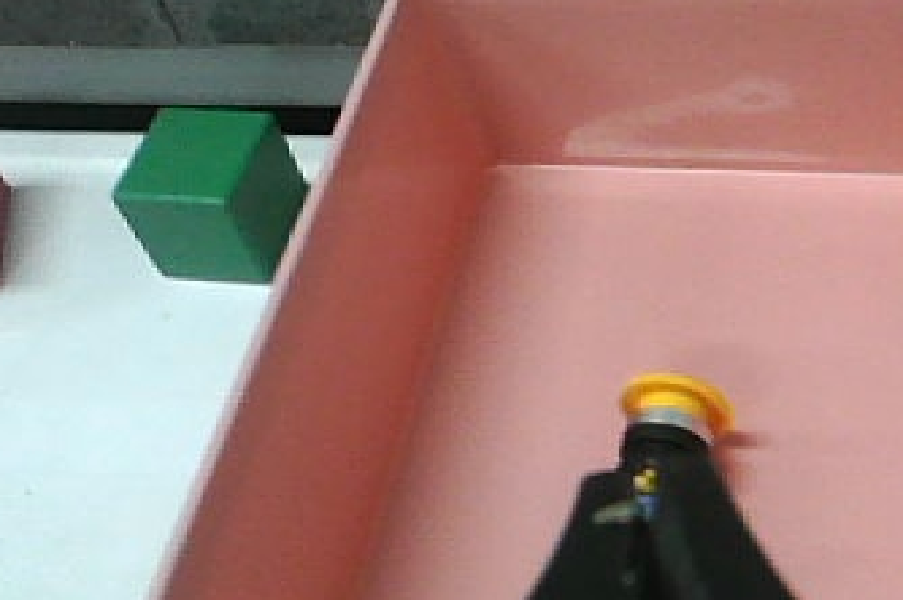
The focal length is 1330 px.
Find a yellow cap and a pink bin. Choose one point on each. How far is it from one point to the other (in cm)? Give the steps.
Yellow cap: pixel (663, 390), depth ≈ 43.9 cm
Pink bin: pixel (796, 182), depth ≈ 53.0 cm
Difference in the image plane ≈ 8.9 cm
Depth difference = 53.0 - 43.9 = 9.1 cm
Total distance = sqrt(difference in the image plane^2 + depth difference^2) = sqrt(8.9^2 + 9.1^2) = 12.7 cm
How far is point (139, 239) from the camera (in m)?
0.522
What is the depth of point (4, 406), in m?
0.506
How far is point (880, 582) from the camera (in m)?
0.416
